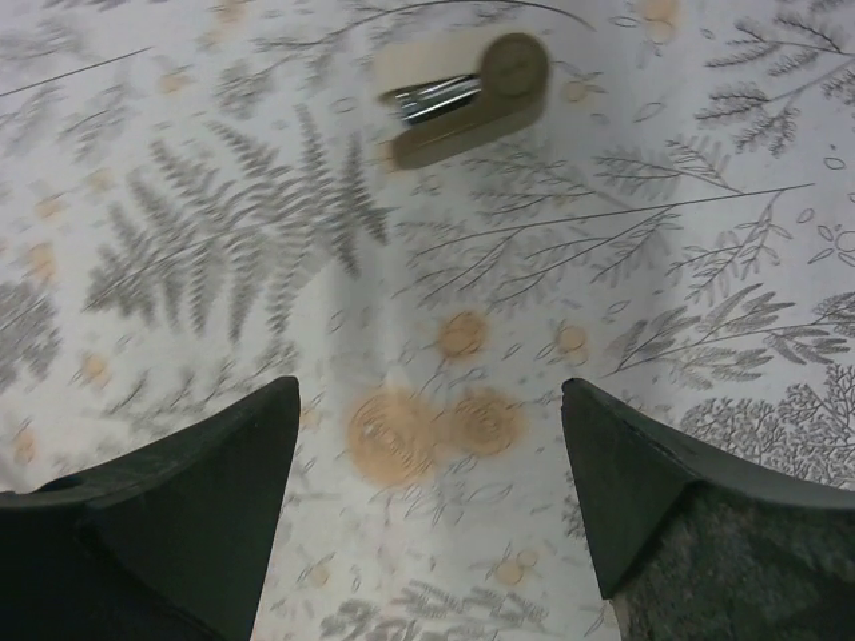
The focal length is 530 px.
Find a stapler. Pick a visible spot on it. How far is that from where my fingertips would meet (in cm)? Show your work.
Where the fingertips would meet: pixel (429, 392), depth ≈ 14.9 cm
Stapler: pixel (468, 87), depth ≈ 18.6 cm
Forward = object depth - fingertip depth = 18.6 - 14.9 = 3.7 cm
Right of the fingertips ≈ 1.4 cm
Down from the fingertips ≈ -10.4 cm
Distance = √(forward² + right² + down²) = √(3.7² + 1.4² + (-10.4)²) = 11.1 cm
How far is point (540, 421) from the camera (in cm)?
21.8
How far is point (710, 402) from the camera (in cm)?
20.6
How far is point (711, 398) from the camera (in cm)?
20.5
